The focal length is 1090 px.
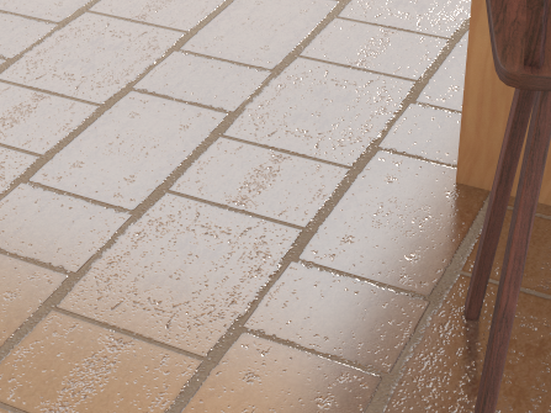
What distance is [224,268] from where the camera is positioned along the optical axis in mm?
2667

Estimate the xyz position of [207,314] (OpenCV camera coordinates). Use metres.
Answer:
(-0.16, 0.25, 2.53)

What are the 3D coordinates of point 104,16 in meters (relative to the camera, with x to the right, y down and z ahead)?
(-0.59, -0.66, 3.79)

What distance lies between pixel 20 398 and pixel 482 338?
1020 millimetres

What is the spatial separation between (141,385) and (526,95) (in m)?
1.01

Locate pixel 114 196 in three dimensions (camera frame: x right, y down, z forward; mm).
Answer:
(-431, -26, 2921)

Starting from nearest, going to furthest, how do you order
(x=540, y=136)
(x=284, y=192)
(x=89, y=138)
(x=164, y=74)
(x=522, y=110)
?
(x=540, y=136) → (x=522, y=110) → (x=284, y=192) → (x=89, y=138) → (x=164, y=74)

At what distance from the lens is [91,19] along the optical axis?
377 centimetres

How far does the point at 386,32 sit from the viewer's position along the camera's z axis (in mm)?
3633

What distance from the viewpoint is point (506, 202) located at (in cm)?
223

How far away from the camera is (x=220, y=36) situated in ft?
12.0

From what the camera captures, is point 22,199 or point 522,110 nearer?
point 522,110

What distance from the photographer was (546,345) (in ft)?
7.94

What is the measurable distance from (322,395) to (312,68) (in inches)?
55.5

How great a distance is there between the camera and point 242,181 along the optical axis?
296 centimetres

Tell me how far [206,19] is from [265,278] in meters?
1.40

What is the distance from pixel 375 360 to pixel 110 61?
1580mm

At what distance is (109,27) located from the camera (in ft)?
12.2

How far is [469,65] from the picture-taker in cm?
272

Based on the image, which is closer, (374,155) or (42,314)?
(42,314)

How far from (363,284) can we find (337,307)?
0.34 feet

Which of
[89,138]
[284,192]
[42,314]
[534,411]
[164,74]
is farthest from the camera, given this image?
[164,74]

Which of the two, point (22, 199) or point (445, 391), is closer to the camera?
point (445, 391)
